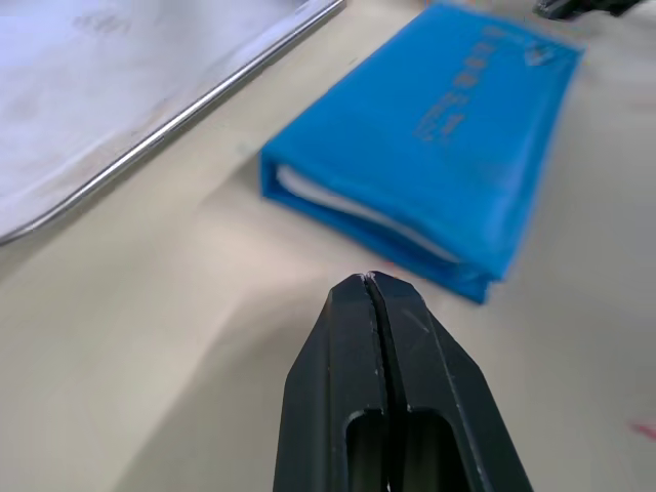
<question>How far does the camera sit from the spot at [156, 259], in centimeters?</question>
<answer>About 11.6 cm from the camera.</answer>
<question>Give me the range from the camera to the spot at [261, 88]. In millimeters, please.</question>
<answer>Depth: 174 mm.</answer>
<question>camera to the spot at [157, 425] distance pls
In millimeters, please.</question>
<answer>The camera is 90 mm from the spot at [157, 425].</answer>
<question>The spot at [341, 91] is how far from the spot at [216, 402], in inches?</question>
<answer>I'd say 4.4 in.</answer>
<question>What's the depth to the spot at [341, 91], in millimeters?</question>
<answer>The camera is 149 mm from the spot at [341, 91].</answer>
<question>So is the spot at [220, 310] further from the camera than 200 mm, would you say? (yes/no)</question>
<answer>No</answer>
